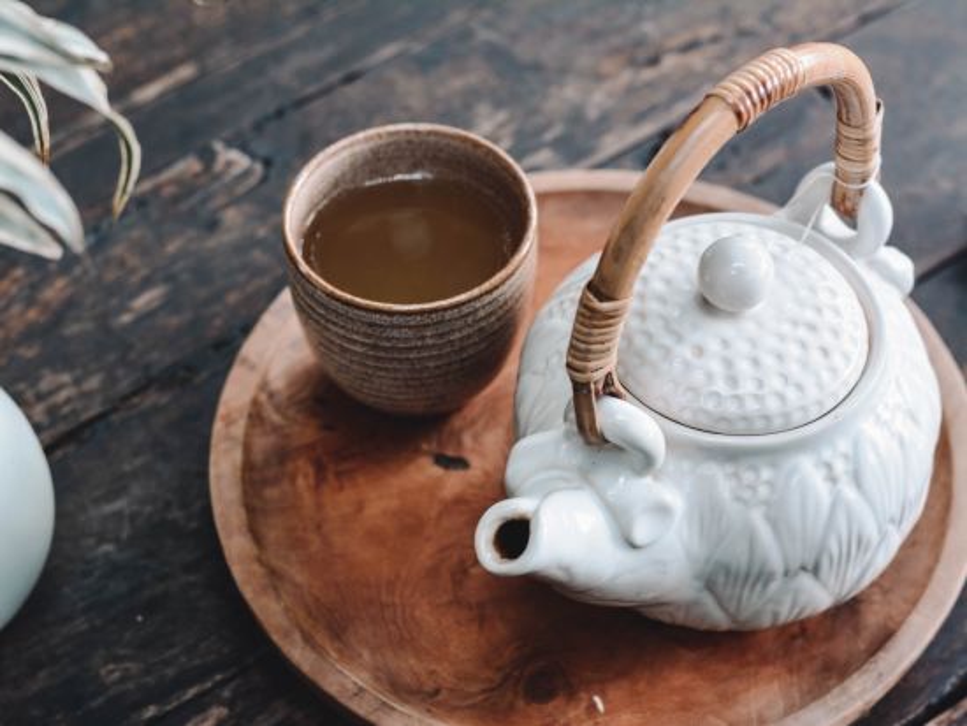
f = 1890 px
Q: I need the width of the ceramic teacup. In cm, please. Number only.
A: 7.9
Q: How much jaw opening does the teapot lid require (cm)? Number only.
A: 7.0
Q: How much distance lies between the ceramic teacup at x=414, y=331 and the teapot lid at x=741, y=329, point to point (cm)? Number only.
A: 10.9
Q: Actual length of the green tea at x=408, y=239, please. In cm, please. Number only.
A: 7.2
